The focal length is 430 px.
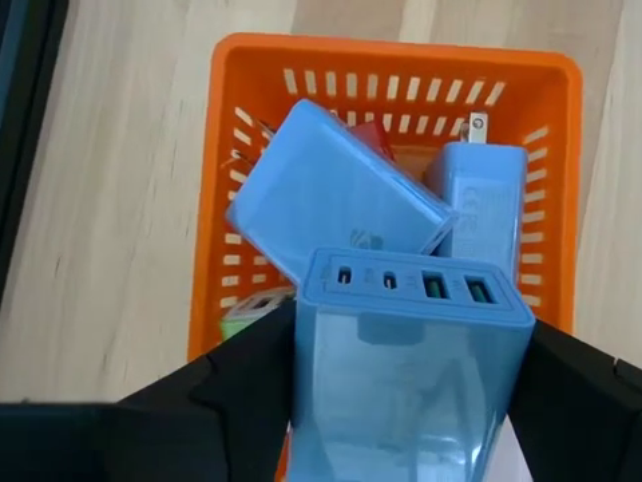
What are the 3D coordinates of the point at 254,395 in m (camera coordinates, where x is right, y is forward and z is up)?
(-0.011, 0.071, -0.025)

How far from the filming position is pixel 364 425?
0.285 ft

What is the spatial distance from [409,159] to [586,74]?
87mm

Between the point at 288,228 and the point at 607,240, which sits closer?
the point at 288,228

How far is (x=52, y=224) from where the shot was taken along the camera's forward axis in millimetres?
197

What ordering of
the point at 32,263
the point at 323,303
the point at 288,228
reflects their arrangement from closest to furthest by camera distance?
1. the point at 323,303
2. the point at 288,228
3. the point at 32,263

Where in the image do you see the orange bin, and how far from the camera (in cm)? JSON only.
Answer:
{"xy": [551, 161], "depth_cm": 13.3}

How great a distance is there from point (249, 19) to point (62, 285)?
0.142 m

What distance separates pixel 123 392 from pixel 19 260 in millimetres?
74

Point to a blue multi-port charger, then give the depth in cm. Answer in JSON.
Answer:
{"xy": [404, 348], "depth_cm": 7.9}

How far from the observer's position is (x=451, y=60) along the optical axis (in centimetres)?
13.0

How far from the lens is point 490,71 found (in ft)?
0.435

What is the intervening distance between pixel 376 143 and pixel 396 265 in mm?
77

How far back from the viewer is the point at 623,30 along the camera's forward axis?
0.179 metres

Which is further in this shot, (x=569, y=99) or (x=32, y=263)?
(x=32, y=263)

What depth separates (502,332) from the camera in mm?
78

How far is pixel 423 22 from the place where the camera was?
0.187 meters

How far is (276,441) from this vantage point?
0.277ft

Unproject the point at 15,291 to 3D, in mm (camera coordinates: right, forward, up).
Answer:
(-132, 197, -22)
